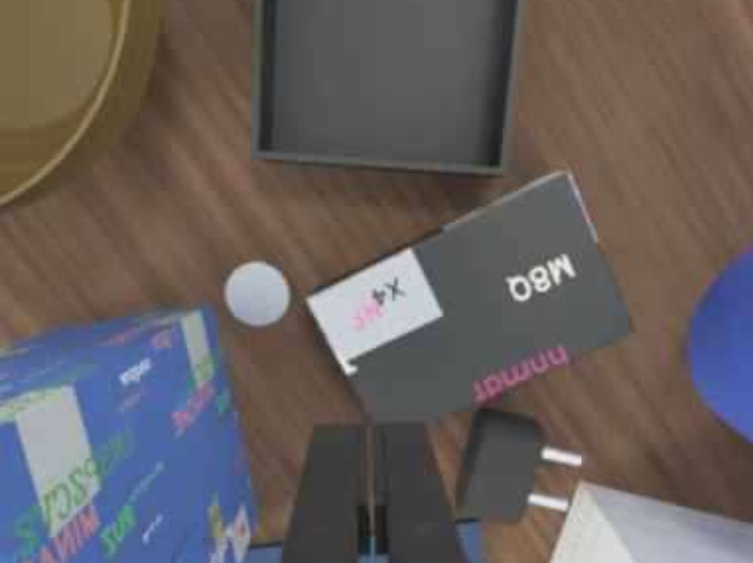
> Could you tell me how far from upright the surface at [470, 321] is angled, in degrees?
90°.
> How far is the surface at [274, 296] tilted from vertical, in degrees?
90°.
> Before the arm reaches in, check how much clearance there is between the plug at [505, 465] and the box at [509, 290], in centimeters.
1.1 cm.
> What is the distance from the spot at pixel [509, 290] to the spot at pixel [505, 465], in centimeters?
6.6 cm.
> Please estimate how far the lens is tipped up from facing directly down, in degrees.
8°.
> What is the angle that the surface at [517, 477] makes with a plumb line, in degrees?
90°.
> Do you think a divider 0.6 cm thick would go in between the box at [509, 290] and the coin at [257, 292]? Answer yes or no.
Yes.
